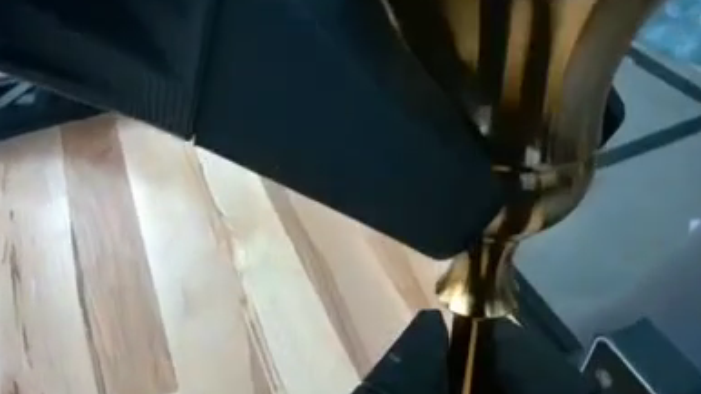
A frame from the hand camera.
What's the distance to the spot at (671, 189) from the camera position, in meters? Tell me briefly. Relative to the camera, the spot at (671, 189) sits at a depth of 1.730 meters.
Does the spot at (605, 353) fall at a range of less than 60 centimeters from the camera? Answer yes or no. Yes
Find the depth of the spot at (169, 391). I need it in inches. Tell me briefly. From the lens, the spot at (169, 391) is about 12.4 inches away.
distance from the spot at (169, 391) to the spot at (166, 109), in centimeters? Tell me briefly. The spot at (166, 109) lies at a distance from the spot at (169, 391) of about 27.3 centimeters.
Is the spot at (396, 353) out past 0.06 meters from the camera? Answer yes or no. Yes
